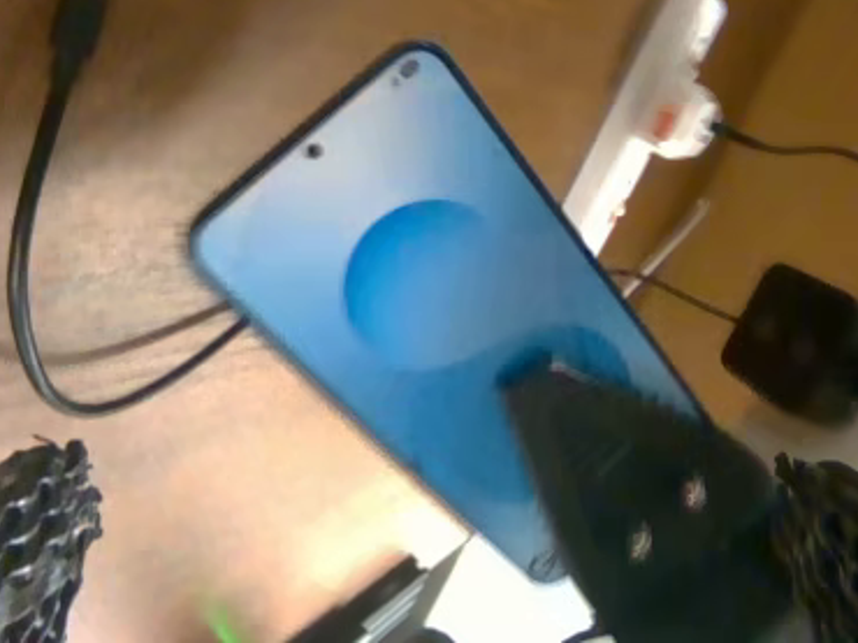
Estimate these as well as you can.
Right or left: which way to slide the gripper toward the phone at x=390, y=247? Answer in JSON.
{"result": "left"}
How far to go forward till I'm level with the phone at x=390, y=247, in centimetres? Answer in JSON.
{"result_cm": 8.9}
